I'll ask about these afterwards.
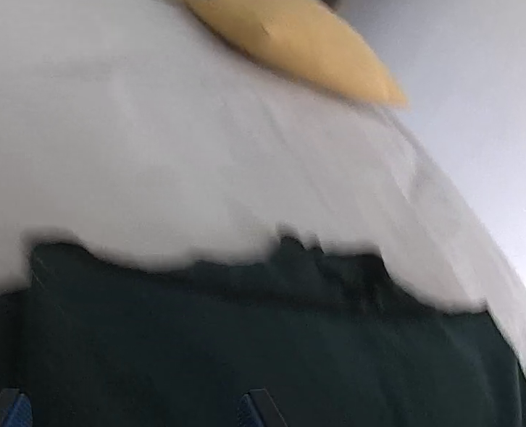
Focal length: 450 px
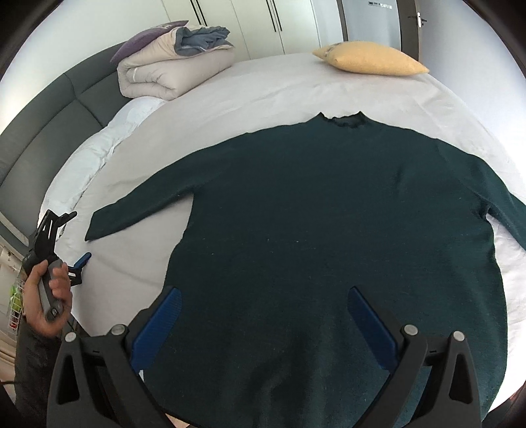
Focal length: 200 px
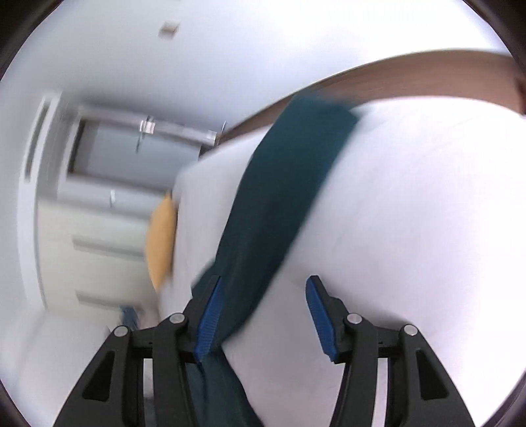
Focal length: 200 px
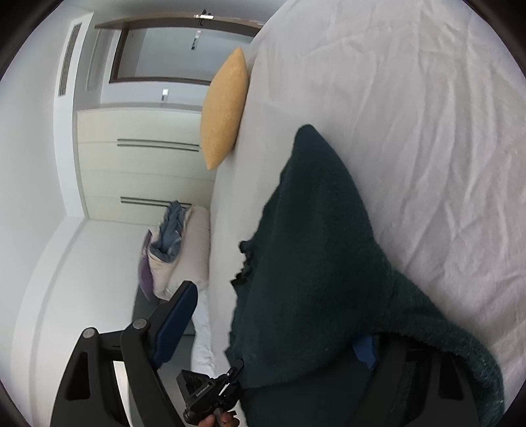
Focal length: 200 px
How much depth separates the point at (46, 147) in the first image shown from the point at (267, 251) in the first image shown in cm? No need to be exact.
about 5cm
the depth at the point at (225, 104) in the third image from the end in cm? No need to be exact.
about 58cm
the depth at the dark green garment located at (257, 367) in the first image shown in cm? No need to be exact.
about 23cm
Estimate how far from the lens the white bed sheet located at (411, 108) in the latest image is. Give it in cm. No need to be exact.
about 7cm
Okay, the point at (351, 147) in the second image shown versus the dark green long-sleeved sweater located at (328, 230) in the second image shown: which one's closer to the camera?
the dark green long-sleeved sweater located at (328, 230) in the second image shown
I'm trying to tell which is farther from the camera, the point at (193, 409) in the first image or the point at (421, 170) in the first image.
the point at (421, 170) in the first image
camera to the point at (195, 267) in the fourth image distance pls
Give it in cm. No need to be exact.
about 118cm
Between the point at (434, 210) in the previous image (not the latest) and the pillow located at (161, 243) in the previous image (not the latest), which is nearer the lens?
the point at (434, 210) in the previous image (not the latest)
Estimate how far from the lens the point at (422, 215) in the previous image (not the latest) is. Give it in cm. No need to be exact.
about 9cm
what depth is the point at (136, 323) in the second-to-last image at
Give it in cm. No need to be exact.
about 122cm
